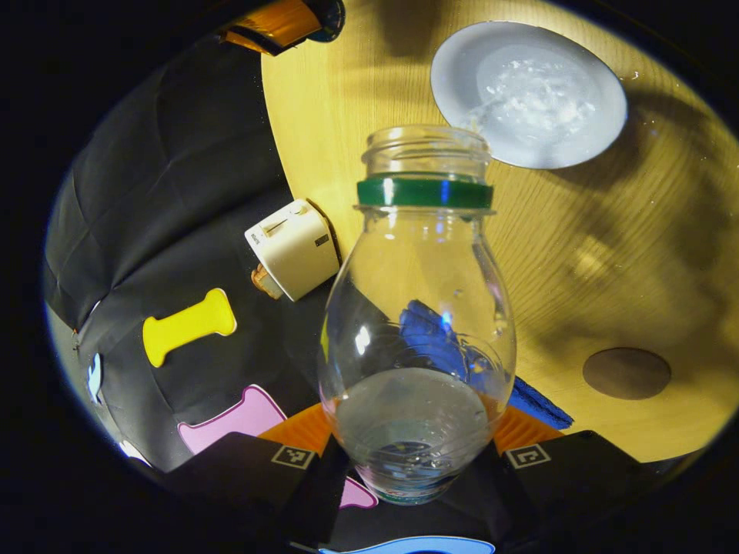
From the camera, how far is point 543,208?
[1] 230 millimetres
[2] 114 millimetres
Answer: [2]
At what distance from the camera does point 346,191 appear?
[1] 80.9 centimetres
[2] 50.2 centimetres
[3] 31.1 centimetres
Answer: [3]
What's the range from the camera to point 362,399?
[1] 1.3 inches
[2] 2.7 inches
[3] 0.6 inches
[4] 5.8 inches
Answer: [2]
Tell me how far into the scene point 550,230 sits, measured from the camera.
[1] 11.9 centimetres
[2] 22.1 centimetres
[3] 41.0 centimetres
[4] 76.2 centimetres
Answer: [1]
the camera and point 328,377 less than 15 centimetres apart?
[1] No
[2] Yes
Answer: [2]
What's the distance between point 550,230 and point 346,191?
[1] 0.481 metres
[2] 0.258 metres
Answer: [2]
